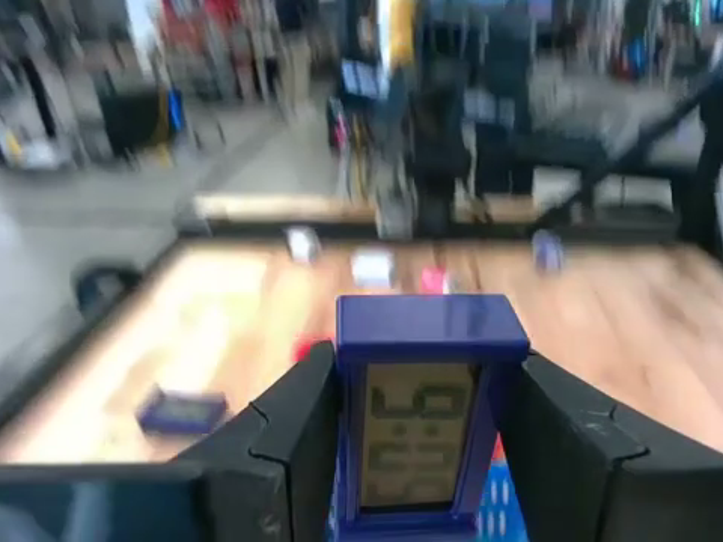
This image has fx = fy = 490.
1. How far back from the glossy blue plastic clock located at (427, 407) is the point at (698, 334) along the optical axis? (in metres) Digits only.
0.392
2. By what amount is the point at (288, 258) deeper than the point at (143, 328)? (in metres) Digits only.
0.139
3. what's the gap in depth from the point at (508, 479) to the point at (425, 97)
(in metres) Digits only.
0.142
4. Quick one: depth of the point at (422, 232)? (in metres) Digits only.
0.696
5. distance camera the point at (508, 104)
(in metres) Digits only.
0.479
